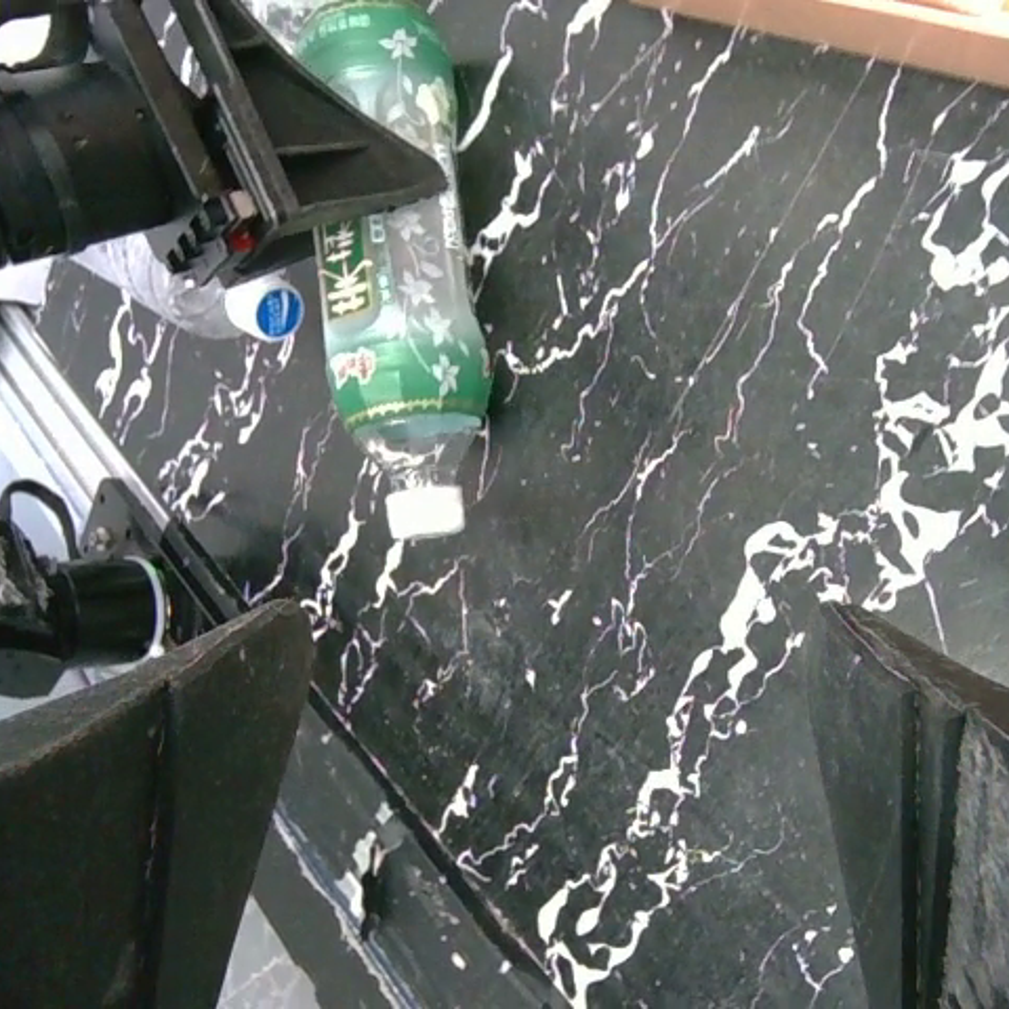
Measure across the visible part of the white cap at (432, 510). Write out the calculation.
Actual span ≈ 3.2 cm
Edges: (388, 515), (463, 508)
Span in pixels = √((463 − 388)² + (515 − 508)²) = 75 px
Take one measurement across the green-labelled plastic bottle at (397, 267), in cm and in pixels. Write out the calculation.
Actual span ≈ 5.7 cm
Edges: (320, 277), (464, 259)
Span in pixels = √((464 − 320)² + (277 − 259)²) = 145 px
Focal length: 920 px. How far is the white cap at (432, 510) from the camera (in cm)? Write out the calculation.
Distance from the camera = focal length × actual span ÷ span in pixels = 920 × 3.2 ÷ 75 = 39.3 cm
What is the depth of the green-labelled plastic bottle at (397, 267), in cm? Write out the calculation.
Distance from the camera = focal length × actual span ÷ span in pixels = 920 × 5.7 ÷ 145 = 36.2 cm
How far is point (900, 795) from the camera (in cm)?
10.5
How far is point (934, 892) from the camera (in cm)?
9.5
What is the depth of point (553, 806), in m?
0.38
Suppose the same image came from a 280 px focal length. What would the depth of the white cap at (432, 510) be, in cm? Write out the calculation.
Distance from the camera = focal length × actual span ÷ span in pixels = 280 × 3.2 ÷ 75 = 11.9 cm
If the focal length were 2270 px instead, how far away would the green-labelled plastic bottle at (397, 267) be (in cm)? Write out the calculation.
Distance from the camera = focal length × actual span ÷ span in pixels = 2270 × 5.7 ÷ 145 = 89.2 cm
